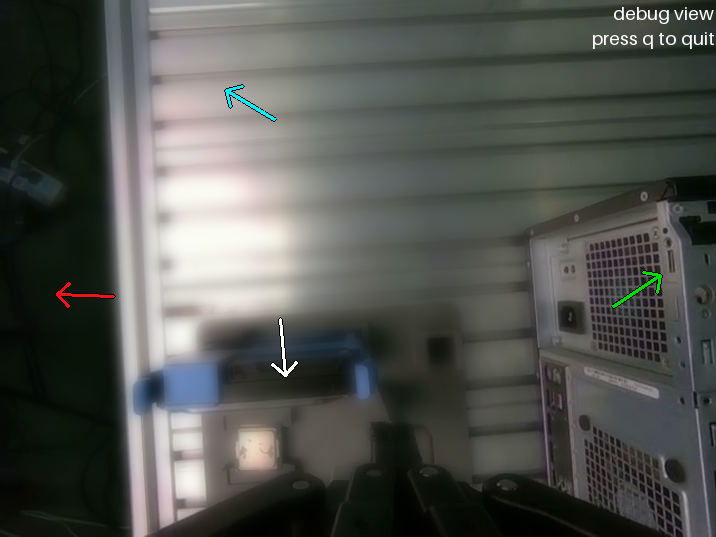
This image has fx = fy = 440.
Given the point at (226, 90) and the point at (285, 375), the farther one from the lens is the point at (226, 90).
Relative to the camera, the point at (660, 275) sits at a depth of 239 mm.
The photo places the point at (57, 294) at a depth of 1175 mm.
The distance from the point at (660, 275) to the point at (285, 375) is 207 mm.
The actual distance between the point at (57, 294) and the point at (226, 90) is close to 1078 mm.
